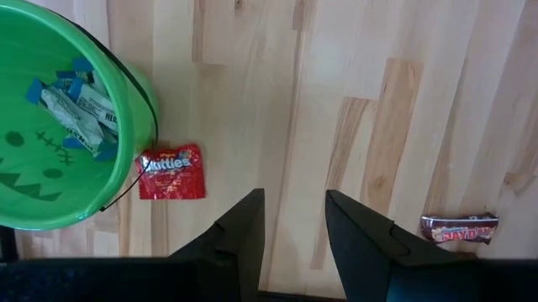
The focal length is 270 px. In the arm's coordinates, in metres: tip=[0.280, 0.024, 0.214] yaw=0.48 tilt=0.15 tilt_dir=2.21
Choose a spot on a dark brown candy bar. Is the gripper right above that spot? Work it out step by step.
Dark brown candy bar: at (472, 229)
Where the gripper would land: (285, 132)
Gap right in the picture: about 0.232 m
Gap up in the picture: about -0.121 m
Picture right, in the arm's axes = (cos(yaw), sin(yaw)) = (cos(0.48), sin(0.48)) = (0.887, 0.462)
Picture up, in the arm's axes = (-sin(yaw), cos(yaw)) = (-0.462, 0.887)
Move = gap right * picture right + gap up * picture up = 0.232 * (0.887, 0.462) + (-0.121) * (-0.462, 0.887) = (0.262, 0.000) m
Goal = tip + move = (0.280, 0.024) + (0.262, 0.000) = (0.542, 0.024) m
Length of the move = sqrt(0.262^2 + 0.000^2) = 0.262 m
Lined up (within 0.02 m)? 0.262 >= 0.02, so no
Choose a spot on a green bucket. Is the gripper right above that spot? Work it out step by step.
Green bucket: at (59, 185)
Where the gripper would land: (285, 132)
Gap right in the picture: about -0.215 m
Gap up in the picture: about -0.039 m
Picture right, in the arm's axes = (cos(yaw), sin(yaw)) = (cos(0.48), sin(0.48)) = (0.887, 0.462)
Picture up, in the arm's axes = (-sin(yaw), cos(yaw)) = (-0.462, 0.887)
Move = gap right * picture right + gap up * picture up = -0.215 * (0.887, 0.462) + (-0.039) * (-0.462, 0.887) = (-0.173, -0.134) m
Goal = tip + move = (0.280, 0.024) + (-0.173, -0.134) = (0.107, -0.110) m
Length of the move = sqrt((-0.173)^2 + (-0.134)^2) = 0.219 m
Lined up (within 0.02 m)? 0.219 >= 0.02, so no
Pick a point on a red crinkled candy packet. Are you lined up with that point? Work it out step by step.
Red crinkled candy packet: at (172, 177)
Where the gripper would land: (285, 132)
Gap right in the picture: about -0.138 m
Gap up in the picture: about -0.055 m
Picture right, in the arm's axes = (cos(yaw), sin(yaw)) = (cos(0.48), sin(0.48)) = (0.887, 0.462)
Picture up, in the arm's axes = (-sin(yaw), cos(yaw)) = (-0.462, 0.887)
Move = gap right * picture right + gap up * picture up = -0.138 * (0.887, 0.462) + (-0.055) * (-0.462, 0.887) = (-0.097, -0.113) m
Goal = tip + move = (0.280, 0.024) + (-0.097, -0.113) = (0.183, -0.089) m
Length of the move = sqrt((-0.097)^2 + (-0.113)^2) = 0.149 m
Lined up (within 0.02 m)? 0.149 >= 0.02, so no
